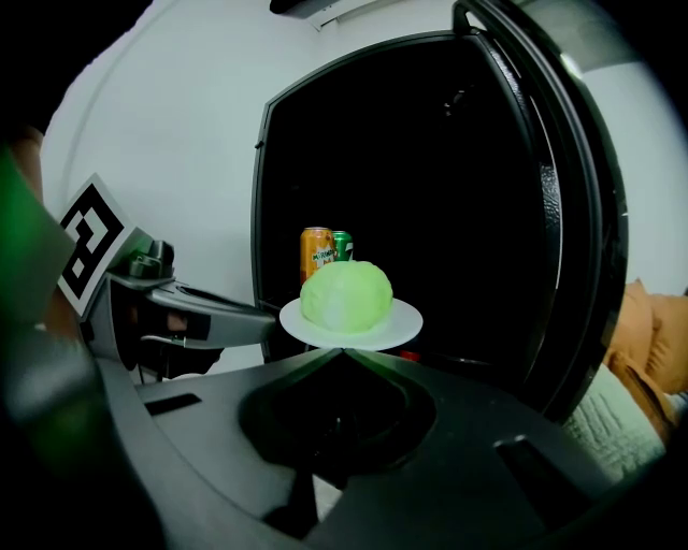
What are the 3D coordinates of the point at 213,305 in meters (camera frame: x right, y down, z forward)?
(-0.094, 0.024, 0.096)

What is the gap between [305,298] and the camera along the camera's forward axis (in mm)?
164

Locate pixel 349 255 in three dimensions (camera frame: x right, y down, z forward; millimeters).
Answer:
(11, -35, 328)

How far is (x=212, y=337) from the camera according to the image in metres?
0.090

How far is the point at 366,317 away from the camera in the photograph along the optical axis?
0.151 metres

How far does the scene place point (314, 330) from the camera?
0.150 meters

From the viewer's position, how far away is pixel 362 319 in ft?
0.493

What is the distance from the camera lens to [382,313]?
15.9 cm

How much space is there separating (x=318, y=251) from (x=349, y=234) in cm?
9.1

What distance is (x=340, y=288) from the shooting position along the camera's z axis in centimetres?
14.4

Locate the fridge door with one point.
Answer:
[576, 226]

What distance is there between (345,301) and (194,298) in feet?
0.404

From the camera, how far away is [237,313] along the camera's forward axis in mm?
107

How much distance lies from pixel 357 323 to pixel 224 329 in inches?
4.39

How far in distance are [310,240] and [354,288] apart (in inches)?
6.20

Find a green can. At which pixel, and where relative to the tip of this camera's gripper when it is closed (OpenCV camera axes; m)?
(342, 246), offset (0.002, -0.103, 0.210)
